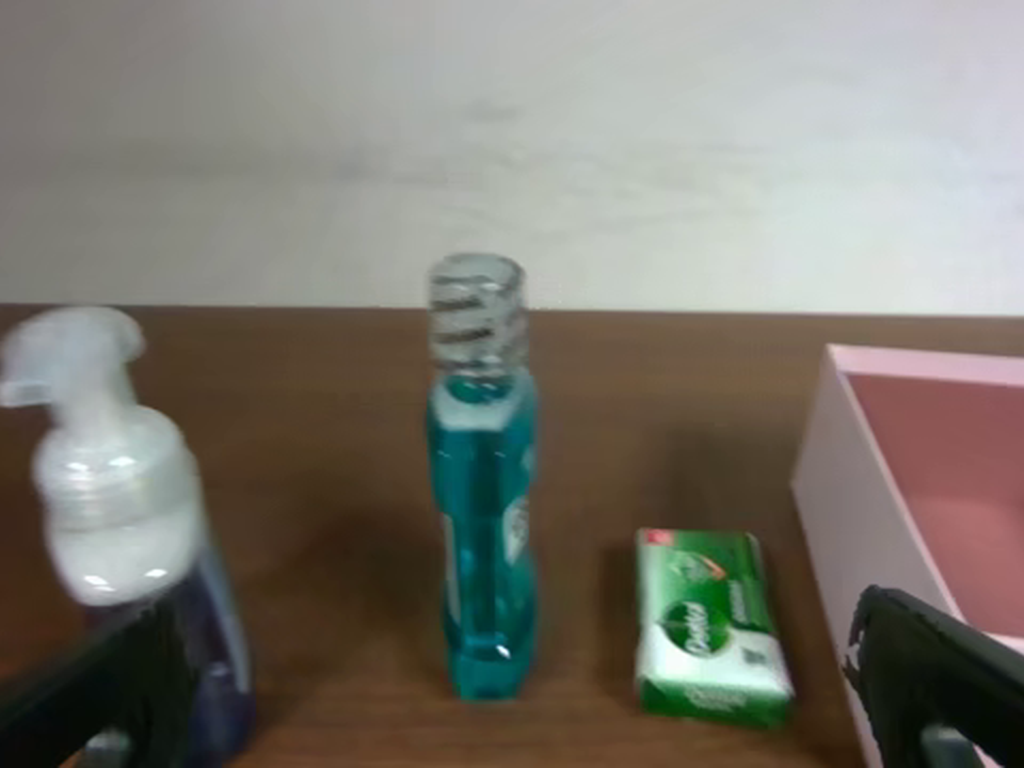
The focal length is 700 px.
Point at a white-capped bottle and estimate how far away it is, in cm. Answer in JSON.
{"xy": [129, 534], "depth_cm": 20.8}
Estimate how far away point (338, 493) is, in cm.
40.1
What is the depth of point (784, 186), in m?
0.57
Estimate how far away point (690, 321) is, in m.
0.61
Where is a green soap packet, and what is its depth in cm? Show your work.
Position in the image: (711, 673)
Endpoints: (643, 628), (773, 628)
Span in the image = 773 - 643 = 130 px
Actual span ≈ 5.3 cm
Distance from the camera = focal length × actual span / span in the image = 700 × 5.3 / 130 = 28.5 cm
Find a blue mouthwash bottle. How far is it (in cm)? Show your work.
Position in the image: (483, 397)
Endpoints: (431, 476), (532, 476)
Span in the image = 532 - 431 = 101 px
Actual span ≈ 3.4 cm
Distance from the camera = focal length × actual span / span in the image = 700 × 3.4 / 101 = 23.6 cm
